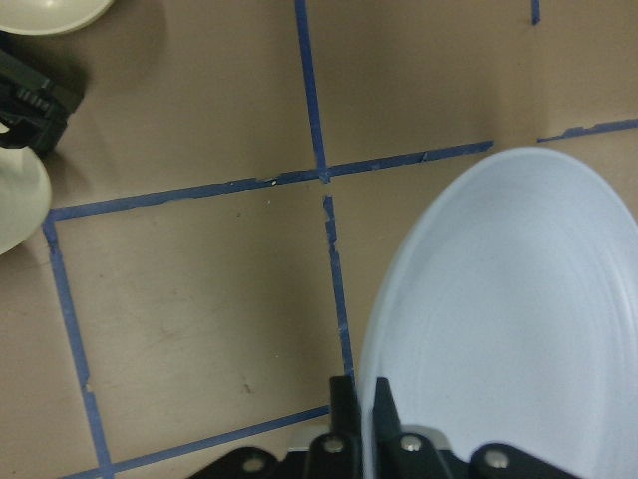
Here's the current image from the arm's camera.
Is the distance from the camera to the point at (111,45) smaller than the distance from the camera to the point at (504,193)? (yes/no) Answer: No
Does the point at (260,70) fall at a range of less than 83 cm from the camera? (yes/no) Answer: Yes
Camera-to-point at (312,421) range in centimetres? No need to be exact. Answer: 44 cm
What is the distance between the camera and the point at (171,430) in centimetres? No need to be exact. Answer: 40 cm
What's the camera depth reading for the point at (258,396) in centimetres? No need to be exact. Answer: 42 cm
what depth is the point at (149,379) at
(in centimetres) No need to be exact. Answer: 39 cm
